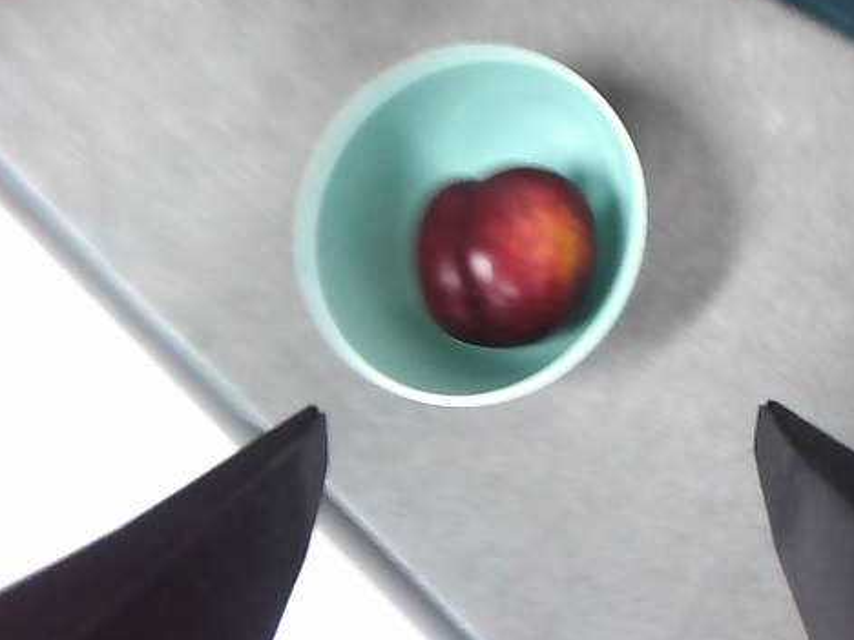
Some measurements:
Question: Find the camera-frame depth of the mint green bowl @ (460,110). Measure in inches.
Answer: Around 12.4 in.

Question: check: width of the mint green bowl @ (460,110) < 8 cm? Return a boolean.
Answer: false

